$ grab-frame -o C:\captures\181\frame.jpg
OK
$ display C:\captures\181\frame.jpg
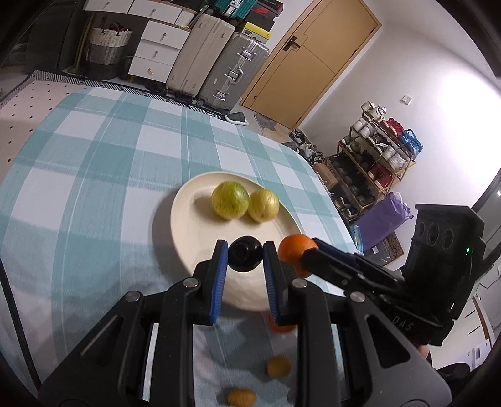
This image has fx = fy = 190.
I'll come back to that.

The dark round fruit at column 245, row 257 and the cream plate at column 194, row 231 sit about 115 mm from each other.
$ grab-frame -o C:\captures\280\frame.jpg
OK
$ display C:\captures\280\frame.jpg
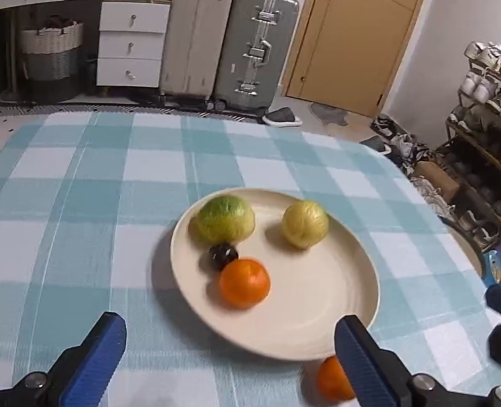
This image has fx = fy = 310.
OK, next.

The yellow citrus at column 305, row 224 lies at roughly 297 mm from the camera.
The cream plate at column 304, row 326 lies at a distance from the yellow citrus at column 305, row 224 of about 97 mm.
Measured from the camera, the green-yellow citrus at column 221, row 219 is 271 mm away.
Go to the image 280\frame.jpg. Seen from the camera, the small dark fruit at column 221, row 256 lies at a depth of 262 mm.
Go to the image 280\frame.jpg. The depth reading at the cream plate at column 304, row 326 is 250 mm.
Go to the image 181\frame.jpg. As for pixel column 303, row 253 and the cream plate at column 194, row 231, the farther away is the cream plate at column 194, row 231.
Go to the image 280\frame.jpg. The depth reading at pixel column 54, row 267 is 231 mm.
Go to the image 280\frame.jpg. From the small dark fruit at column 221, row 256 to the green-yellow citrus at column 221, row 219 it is 32 mm.
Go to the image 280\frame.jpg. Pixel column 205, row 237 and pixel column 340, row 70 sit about 2318 mm from each other.
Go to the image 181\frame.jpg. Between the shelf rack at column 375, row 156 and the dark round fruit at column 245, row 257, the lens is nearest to the dark round fruit.
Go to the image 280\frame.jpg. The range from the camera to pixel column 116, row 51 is 1377 mm.
